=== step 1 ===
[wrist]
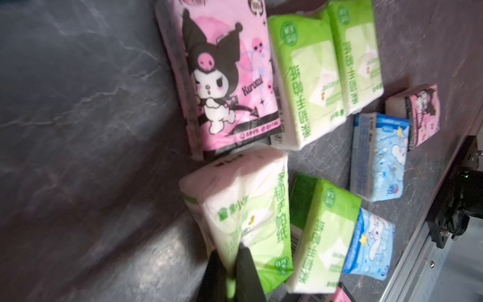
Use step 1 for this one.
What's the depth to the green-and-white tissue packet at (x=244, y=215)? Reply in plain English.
From the lens, the green-and-white tissue packet at (x=244, y=215) is about 8.9 cm away.
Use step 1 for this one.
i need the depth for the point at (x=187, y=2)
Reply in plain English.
The camera sees the point at (x=187, y=2) at a depth of 8.1 cm.
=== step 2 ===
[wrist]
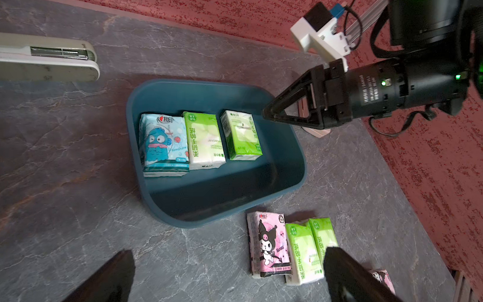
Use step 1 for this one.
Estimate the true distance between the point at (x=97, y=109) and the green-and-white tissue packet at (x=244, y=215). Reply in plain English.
The real-world distance between the point at (x=97, y=109) and the green-and-white tissue packet at (x=244, y=215) is approximately 8.2 cm.
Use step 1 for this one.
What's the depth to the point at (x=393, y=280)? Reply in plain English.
From where the picture was taken, the point at (x=393, y=280) is about 27.9 cm away.
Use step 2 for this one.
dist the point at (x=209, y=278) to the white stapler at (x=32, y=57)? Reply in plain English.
The 3D distance between the point at (x=209, y=278) and the white stapler at (x=32, y=57) comes to 29.9 cm.
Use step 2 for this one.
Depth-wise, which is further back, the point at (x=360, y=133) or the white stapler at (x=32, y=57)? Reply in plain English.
As for the point at (x=360, y=133) and the white stapler at (x=32, y=57), the farther away is the point at (x=360, y=133).
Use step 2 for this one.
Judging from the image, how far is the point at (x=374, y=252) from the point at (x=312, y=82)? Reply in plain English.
Between the point at (x=374, y=252) and the point at (x=312, y=82), the distance is 38.1 cm.
